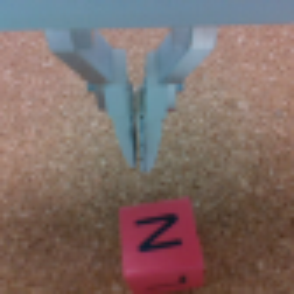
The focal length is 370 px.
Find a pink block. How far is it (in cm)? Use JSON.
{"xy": [162, 250], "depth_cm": 16.4}
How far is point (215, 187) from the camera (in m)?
0.219
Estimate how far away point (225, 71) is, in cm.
27.3
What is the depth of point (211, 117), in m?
0.250
